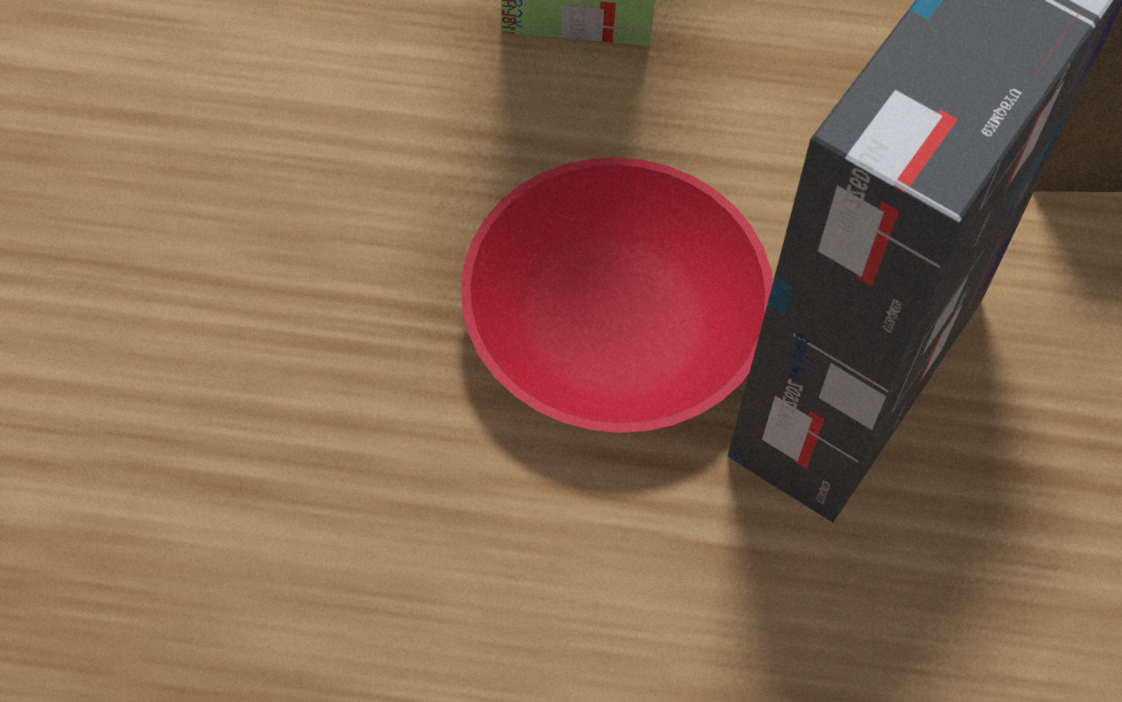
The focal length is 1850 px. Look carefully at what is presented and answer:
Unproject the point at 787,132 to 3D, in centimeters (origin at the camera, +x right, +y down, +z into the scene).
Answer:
(7.8, -7.5, 63.5)

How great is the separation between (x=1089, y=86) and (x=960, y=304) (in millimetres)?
90

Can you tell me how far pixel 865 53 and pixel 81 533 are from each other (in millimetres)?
312

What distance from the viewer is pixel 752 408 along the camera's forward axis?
0.542 meters

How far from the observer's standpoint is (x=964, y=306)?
55.5 centimetres

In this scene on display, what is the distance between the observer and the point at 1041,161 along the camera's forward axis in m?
0.514

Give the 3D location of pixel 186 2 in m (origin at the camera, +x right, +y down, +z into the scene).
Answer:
(-0.132, -0.123, 0.654)

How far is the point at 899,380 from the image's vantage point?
0.499 m

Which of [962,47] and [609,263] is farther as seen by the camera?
[609,263]

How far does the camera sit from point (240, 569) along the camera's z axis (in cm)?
55.8

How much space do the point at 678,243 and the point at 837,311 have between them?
13.9cm

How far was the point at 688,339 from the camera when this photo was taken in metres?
0.593

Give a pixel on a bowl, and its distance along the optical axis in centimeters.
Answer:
(616,294), 60.0 centimeters

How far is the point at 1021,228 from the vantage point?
2.034ft

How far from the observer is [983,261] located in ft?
1.726

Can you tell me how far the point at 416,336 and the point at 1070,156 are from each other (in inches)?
8.73

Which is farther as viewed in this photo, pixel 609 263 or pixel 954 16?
pixel 609 263
